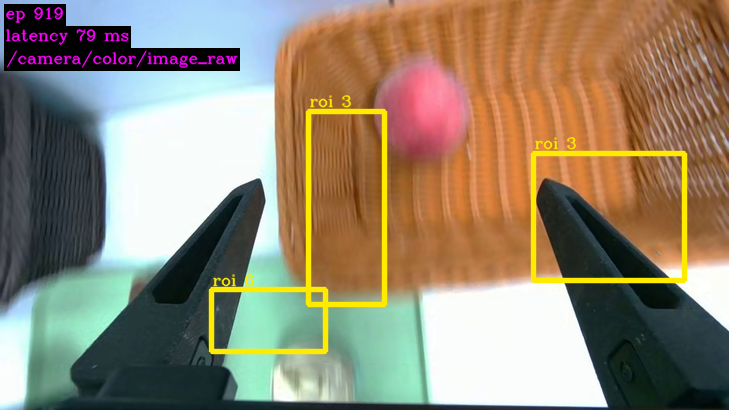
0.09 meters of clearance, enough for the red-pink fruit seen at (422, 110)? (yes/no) Yes
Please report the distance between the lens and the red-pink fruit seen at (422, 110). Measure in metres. 0.246
